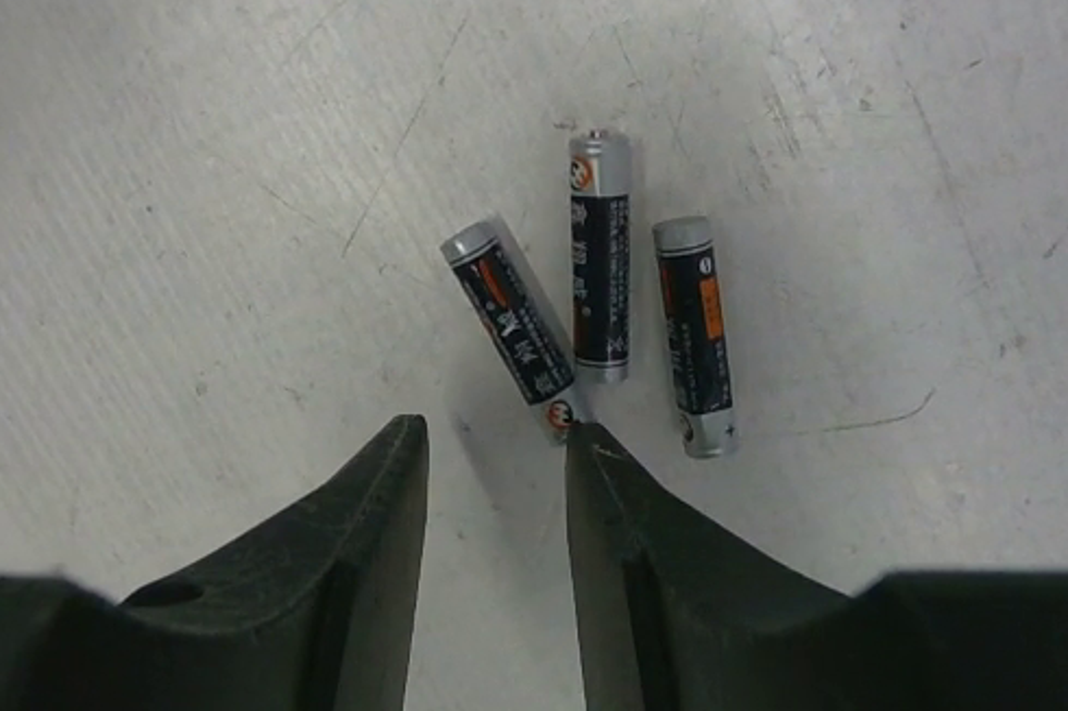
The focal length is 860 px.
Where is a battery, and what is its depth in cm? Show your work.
Pixel: (692, 293)
Opposite edges: (681, 219), (712, 457)
Apparent size = √((712 − 681)² + (457 − 219)²) = 240 px
Actual size ≈ 4.2 cm
Depth = focal length × actual size ÷ apparent size = 860 × 4.2 ÷ 240 = 15.1 cm
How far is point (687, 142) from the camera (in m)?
0.146
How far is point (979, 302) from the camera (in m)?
0.146
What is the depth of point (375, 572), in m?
0.094
